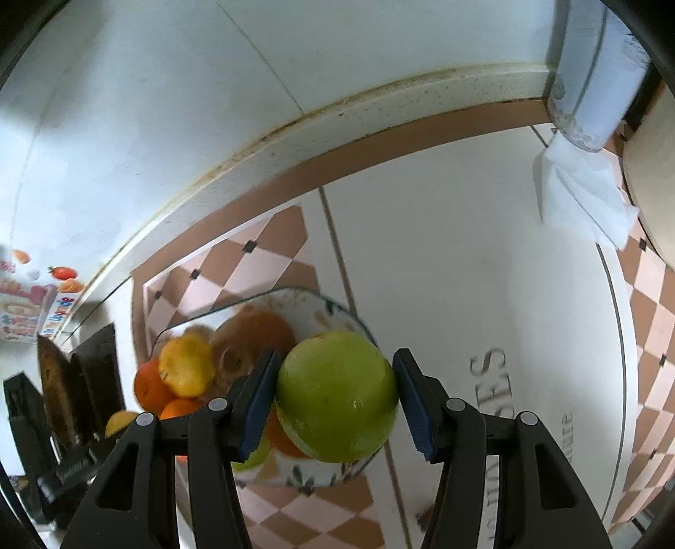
- Is the gap between the camera and the spot at pixel <511, 208> smaller than 9 cm?
a: No
b: Yes
- a
- Give the 3D distance separating the spot at pixel <350, 286> and the spot at pixel <307, 195>.
a: 20.5 cm
b: 9.7 cm
- b
- Who is nearer to the camera, the spot at pixel <393, 96> or the spot at pixel <228, 240>?
a: the spot at pixel <393, 96>
b: the spot at pixel <228, 240>
- a
